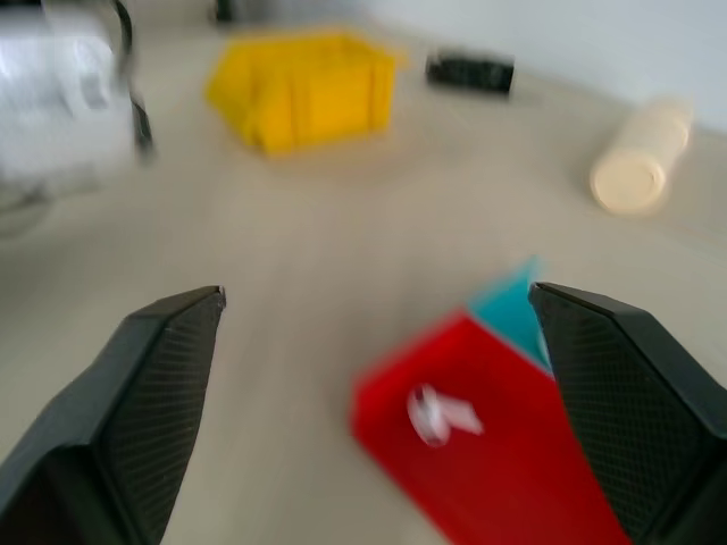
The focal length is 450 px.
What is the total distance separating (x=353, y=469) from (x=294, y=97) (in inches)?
12.45

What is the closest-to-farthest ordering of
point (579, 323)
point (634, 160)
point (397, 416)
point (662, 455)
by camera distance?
point (662, 455), point (579, 323), point (397, 416), point (634, 160)

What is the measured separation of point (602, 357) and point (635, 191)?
0.347 metres

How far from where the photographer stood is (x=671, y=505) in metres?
0.062

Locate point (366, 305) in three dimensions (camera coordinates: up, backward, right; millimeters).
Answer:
(-21, -282, 6)

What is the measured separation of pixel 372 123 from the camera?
0.465 m

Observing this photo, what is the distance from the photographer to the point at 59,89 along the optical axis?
5.98 inches

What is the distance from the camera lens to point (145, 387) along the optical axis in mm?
64

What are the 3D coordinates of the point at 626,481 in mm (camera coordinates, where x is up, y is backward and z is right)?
(-33, -70, 42)

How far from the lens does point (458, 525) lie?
0.187 metres

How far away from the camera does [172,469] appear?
73 millimetres

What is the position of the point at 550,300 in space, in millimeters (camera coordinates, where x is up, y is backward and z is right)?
(-6, -97, 42)

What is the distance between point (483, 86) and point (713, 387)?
578mm

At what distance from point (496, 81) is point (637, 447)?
0.578 metres

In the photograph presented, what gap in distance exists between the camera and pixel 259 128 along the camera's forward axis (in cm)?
40.6

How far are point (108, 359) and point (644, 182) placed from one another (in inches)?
15.68

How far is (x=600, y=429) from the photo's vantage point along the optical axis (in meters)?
0.076

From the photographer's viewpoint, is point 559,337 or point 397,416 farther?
point 397,416

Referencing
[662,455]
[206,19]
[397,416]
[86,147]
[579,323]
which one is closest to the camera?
[662,455]

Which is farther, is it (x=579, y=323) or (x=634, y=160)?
(x=634, y=160)

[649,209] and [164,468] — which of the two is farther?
[649,209]

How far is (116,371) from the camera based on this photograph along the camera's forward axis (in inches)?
2.47
